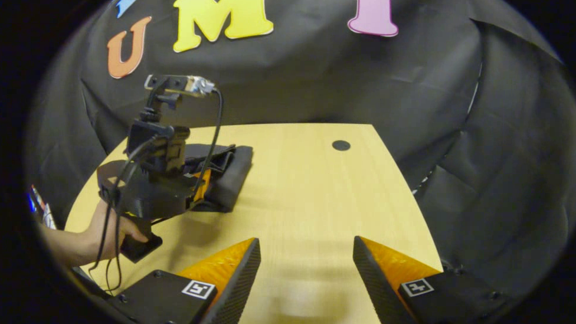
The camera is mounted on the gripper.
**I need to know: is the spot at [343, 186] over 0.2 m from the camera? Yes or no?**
yes

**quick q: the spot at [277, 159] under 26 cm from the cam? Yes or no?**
no

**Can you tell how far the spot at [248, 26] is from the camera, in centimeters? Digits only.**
42.8

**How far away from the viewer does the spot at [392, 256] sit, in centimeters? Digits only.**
10.0

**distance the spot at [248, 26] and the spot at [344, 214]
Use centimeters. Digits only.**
64.1

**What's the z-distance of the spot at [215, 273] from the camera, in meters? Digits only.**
0.091

